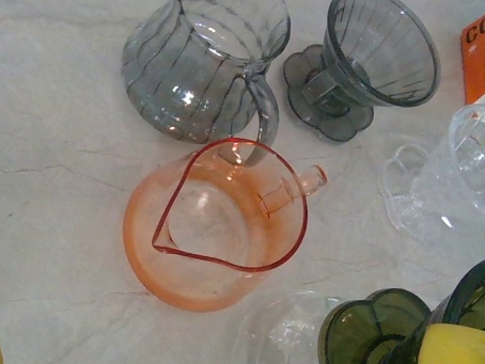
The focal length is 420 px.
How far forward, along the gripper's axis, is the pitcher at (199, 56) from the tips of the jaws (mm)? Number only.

190

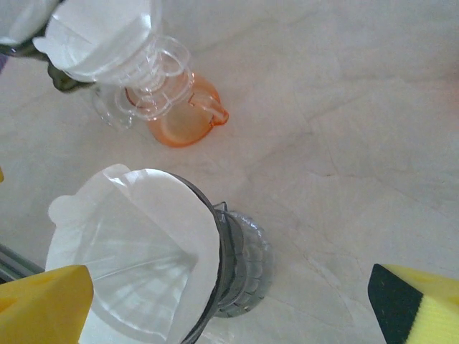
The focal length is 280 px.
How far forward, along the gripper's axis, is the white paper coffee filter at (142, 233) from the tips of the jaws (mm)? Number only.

87

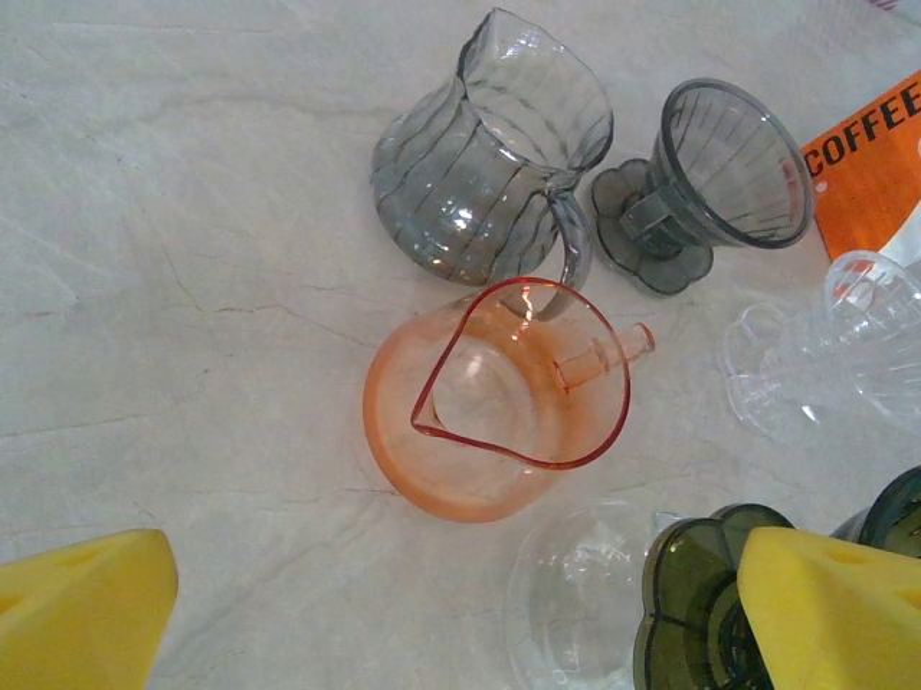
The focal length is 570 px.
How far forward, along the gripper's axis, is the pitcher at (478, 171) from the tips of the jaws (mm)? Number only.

184

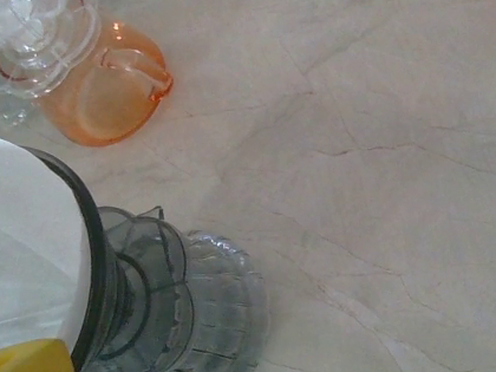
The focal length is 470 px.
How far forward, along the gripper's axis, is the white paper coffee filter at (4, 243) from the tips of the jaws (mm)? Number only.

58

